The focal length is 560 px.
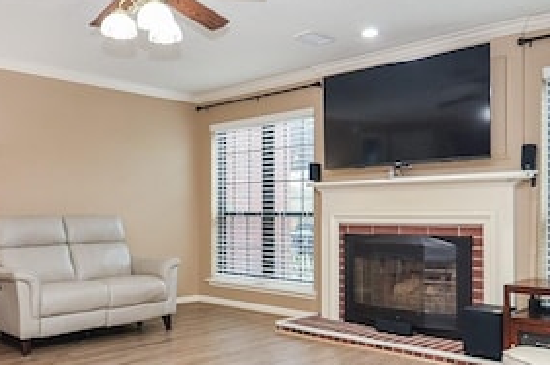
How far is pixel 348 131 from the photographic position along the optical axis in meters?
5.28

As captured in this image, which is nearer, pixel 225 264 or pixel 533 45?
pixel 533 45

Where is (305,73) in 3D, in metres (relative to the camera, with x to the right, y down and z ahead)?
(0.28, -1.07, 5.73)

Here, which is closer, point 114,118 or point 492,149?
point 492,149

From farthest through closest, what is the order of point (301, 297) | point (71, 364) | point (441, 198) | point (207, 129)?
point (207, 129)
point (301, 297)
point (441, 198)
point (71, 364)

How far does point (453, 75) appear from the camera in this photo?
183 inches

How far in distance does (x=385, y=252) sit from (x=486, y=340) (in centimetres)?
127

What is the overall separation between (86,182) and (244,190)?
5.77 ft

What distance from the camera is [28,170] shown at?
526 cm

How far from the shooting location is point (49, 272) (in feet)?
15.7

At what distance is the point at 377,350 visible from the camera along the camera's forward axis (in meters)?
4.32

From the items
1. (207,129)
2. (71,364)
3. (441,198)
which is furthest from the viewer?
(207,129)

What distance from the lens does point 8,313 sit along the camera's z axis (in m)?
4.23

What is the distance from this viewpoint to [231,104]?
6492 millimetres

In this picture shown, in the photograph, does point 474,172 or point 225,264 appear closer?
point 474,172

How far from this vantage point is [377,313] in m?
4.88

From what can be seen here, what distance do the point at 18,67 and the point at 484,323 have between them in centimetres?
454

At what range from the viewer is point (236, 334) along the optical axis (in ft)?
16.1

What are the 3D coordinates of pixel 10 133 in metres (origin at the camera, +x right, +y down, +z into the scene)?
(-2.48, -0.44, 5.15)

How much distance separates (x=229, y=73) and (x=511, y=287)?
339 centimetres

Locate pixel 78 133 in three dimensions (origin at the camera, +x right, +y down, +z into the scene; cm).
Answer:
(-201, -48, 566)

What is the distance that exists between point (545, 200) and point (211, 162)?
12.0ft

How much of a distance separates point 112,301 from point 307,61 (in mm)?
2839
